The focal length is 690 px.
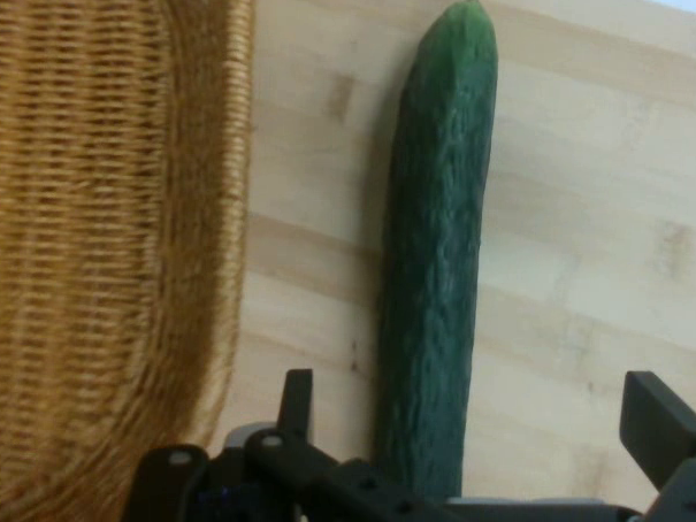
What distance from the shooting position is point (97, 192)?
0.293 metres

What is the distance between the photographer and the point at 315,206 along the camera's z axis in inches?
11.58

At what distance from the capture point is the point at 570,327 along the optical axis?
0.284m

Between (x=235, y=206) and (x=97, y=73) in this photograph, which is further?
(x=97, y=73)

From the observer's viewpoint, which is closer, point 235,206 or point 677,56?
point 235,206

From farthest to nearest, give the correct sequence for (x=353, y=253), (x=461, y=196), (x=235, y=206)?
(x=353, y=253), (x=461, y=196), (x=235, y=206)

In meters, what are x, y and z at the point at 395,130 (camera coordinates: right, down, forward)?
(0.019, -0.054, 0.288)

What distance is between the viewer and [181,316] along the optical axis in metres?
0.274

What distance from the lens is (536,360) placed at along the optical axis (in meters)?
0.282

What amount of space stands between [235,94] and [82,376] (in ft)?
0.440

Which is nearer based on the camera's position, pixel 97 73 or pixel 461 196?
pixel 461 196

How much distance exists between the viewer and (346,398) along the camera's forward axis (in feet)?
0.926

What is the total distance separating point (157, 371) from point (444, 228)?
4.94 inches

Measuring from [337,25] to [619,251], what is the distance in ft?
0.504

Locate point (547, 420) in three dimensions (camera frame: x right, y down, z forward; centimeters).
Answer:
(8.0, 6.4, 27.9)

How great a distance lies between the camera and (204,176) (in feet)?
0.908

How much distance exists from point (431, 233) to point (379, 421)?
7.5 cm

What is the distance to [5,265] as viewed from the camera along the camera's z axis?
0.288 meters

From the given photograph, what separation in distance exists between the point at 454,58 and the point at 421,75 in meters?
0.015

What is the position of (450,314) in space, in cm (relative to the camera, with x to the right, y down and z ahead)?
(3.8, 2.0, 25.9)

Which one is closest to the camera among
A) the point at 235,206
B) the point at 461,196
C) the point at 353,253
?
the point at 235,206

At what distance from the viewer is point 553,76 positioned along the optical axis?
0.298 m

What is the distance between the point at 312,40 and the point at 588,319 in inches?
6.54
